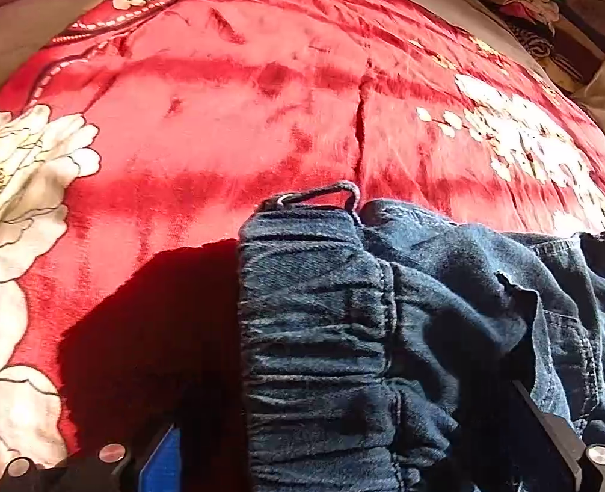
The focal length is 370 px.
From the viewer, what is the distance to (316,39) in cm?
27.1

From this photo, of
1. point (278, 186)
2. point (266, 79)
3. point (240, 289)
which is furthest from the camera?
point (266, 79)

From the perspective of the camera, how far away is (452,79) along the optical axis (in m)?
0.340

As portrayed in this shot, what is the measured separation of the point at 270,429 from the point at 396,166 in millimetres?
176

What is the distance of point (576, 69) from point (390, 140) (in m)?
1.906

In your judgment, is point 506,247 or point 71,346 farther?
point 506,247

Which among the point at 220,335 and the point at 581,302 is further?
the point at 581,302

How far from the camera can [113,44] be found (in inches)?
7.84

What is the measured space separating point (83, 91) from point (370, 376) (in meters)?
0.206

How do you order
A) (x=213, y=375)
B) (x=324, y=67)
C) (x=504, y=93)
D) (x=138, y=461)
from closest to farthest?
(x=138, y=461)
(x=213, y=375)
(x=324, y=67)
(x=504, y=93)

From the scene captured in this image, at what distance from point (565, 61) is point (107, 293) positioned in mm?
2046

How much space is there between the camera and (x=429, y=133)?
0.251 m

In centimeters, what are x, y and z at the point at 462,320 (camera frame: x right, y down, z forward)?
(4.3, 2.0, 9.3)

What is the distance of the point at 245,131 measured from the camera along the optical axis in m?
0.187

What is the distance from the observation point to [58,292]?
0.106 meters

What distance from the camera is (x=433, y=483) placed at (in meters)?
0.075

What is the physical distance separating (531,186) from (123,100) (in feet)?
1.022

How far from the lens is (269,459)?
0.239ft

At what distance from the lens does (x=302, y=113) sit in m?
0.212

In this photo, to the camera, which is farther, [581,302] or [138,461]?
[581,302]

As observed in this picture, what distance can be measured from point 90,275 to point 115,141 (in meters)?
0.074

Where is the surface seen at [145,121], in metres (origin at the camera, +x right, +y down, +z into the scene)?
(-0.080, -0.063, 0.169)

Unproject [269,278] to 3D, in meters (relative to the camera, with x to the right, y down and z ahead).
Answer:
(-0.008, 0.008, 0.090)
